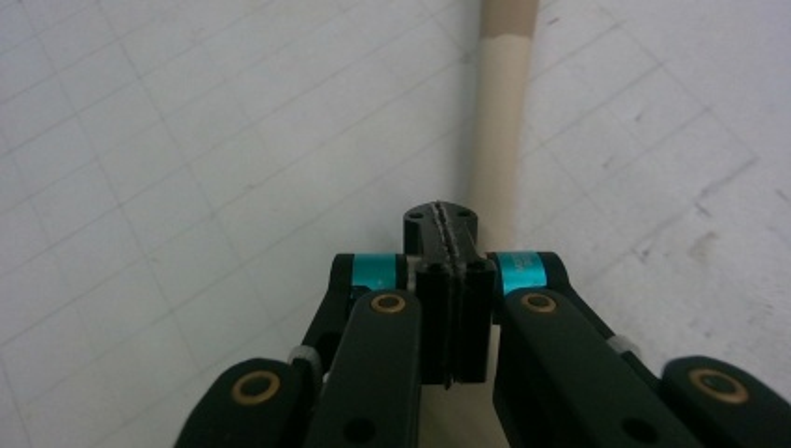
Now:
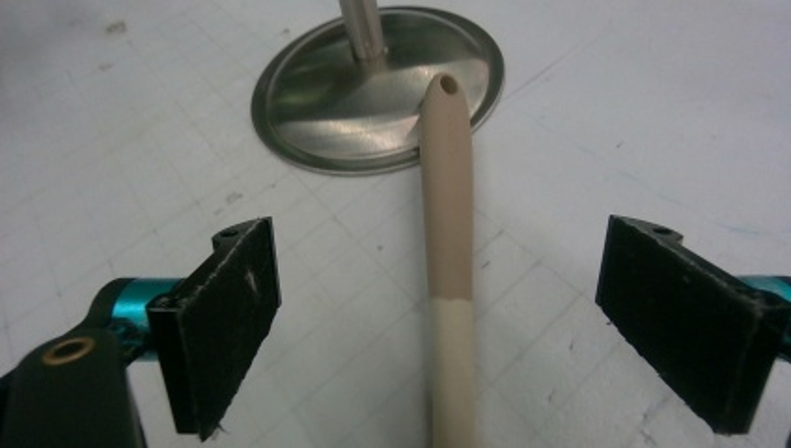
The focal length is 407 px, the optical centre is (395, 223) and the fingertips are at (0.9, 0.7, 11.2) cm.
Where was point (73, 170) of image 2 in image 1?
out of view
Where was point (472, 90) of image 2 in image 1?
out of view
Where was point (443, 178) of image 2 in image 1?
out of view
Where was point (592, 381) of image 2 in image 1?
[655, 153]
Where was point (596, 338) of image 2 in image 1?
[668, 112]
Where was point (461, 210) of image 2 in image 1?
out of view
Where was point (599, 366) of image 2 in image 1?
[666, 139]
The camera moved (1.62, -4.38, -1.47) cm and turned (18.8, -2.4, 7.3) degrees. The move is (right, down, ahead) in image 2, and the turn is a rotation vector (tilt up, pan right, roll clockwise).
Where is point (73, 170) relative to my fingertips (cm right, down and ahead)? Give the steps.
Match in image 1: out of view, so can't triangulate
Estimated depth ~ 23.4 cm
Right of the camera ~ -18.7 cm
Down from the camera ~ -3.1 cm
From the fingertips = (right, down, depth) - fingertips = (-18.7, -3.1, 23.4) - (0.9, 0.7, 11.2) = (-19.6, -3.8, 12.2) cm
Between the fingers? no
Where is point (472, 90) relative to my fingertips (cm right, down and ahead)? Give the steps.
Match in image 1: out of view, so can't triangulate
Estimated depth ~ 21.2 cm
Right of the camera = (x - centre x) * depth / focal length = (472 - 395) * 21.2 / 407 = 4.0 cm
Down from the camera = (y - centre y) * depth / focal length = (90 - 223) * 21.2 / 407 = -6.9 cm
From the fingertips = (right, down, depth) - fingertips = (4.0, -6.9, 21.2) - (0.9, 0.7, 11.2) = (3.1, -7.6, 10.0) cm
Between the fingers? no
